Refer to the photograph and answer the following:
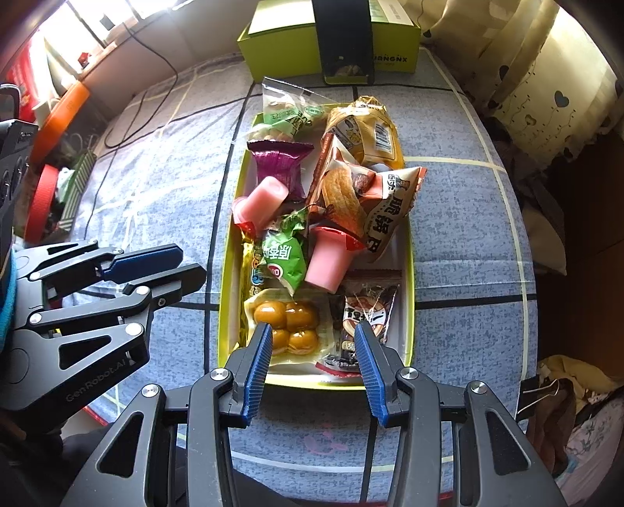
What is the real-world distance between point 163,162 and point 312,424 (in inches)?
15.71

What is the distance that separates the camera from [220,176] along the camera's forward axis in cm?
26.7

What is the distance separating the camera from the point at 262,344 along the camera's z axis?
10.2cm

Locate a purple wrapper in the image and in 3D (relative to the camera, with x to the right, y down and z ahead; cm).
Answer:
(279,164), at (-2.8, -8.8, 19.7)

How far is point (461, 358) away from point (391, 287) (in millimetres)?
96

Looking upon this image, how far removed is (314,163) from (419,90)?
22.2cm

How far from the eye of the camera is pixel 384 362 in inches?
3.35

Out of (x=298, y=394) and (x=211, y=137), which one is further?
(x=211, y=137)

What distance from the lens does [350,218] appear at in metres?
0.171

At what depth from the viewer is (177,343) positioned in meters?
0.223

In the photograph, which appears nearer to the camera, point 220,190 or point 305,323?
point 305,323

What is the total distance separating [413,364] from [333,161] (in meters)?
0.181

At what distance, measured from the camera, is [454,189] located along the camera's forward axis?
0.212m

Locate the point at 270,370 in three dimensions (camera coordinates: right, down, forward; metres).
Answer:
(-0.035, 0.089, 0.186)

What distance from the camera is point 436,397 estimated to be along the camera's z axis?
62mm

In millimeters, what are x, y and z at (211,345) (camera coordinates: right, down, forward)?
(-100, 81, 217)

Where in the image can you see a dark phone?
(343,39)

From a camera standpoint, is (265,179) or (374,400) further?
(265,179)

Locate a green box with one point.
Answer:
(281, 51)

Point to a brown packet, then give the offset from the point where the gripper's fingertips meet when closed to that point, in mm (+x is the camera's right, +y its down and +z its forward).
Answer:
[367, 312], offset (43, 1, 55)

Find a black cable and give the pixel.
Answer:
(176, 75)

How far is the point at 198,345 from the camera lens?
0.219 metres

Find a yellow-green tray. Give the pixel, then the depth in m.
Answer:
(224, 273), 0.198 m
